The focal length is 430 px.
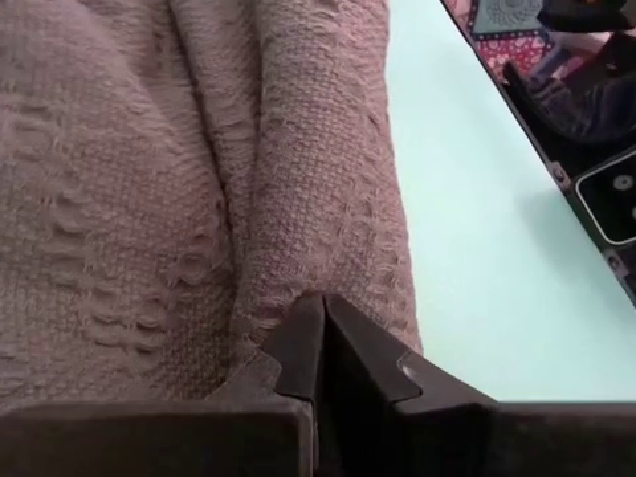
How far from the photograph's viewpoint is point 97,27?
142 mm

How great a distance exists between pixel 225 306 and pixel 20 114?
8.2 cm

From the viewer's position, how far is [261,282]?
106 millimetres

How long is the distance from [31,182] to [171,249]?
42mm

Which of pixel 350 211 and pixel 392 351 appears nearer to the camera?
pixel 392 351

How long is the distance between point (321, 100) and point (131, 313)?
8.0cm

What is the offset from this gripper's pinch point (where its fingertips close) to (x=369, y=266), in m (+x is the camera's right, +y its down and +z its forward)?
(0.013, -0.013, 0.003)

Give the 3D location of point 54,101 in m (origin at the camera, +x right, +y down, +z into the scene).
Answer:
(-0.079, -0.041, 0.122)

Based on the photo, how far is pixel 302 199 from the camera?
113 mm

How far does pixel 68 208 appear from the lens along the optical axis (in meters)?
0.113

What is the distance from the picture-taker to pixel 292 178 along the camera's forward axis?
0.376 feet

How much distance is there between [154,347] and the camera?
114 millimetres

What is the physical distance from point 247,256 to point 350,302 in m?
0.029

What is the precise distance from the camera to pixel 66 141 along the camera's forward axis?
119 mm

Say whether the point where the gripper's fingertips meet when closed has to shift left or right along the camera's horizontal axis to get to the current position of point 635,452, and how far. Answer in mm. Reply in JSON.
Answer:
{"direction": "right", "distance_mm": 27}

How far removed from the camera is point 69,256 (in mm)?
110

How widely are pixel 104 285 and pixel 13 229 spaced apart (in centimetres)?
2.7

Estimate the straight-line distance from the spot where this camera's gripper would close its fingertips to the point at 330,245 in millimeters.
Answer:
18

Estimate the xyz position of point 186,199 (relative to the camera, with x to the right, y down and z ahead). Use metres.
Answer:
(-0.042, -0.012, 0.132)

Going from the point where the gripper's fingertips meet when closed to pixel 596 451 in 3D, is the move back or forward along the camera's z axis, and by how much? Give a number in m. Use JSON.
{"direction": "back", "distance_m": 0.072}

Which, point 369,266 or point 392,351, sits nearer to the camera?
point 392,351

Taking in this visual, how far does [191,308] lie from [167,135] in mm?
58

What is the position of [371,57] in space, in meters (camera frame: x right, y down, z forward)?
(0.017, -0.058, 0.140)

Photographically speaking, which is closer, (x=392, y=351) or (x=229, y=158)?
(x=392, y=351)

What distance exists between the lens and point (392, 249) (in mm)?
117
